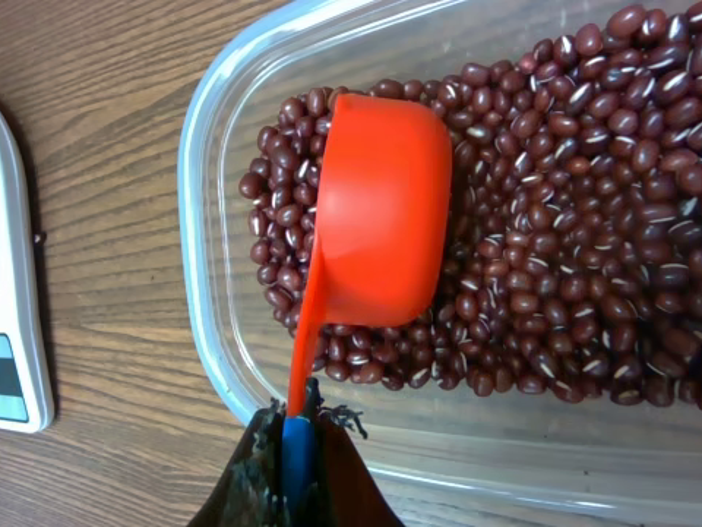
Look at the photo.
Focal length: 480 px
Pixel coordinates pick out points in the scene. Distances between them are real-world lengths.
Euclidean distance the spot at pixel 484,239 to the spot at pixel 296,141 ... 63 millimeters
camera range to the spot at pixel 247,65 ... 121 millimeters
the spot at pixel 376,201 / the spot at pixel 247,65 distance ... 50 millimeters
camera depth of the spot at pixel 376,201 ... 113 millimeters
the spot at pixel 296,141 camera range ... 142 millimeters
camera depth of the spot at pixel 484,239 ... 142 millimeters
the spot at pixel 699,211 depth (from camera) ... 114 millimeters
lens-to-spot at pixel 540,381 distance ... 129 millimeters
